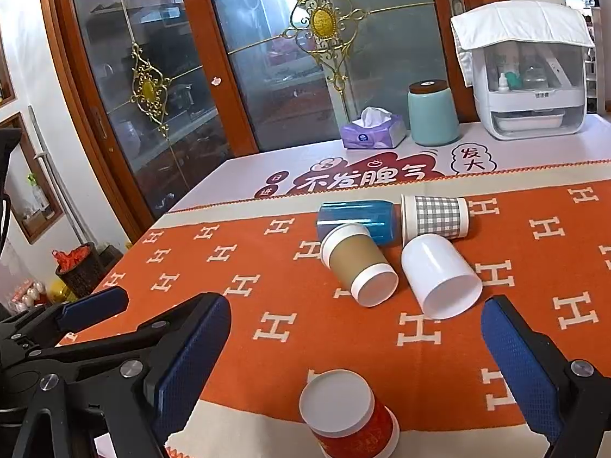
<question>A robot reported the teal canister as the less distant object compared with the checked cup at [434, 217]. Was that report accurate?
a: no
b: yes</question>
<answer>a</answer>
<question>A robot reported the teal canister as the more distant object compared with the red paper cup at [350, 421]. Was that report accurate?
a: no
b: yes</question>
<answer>b</answer>
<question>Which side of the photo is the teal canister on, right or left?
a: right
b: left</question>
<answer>a</answer>
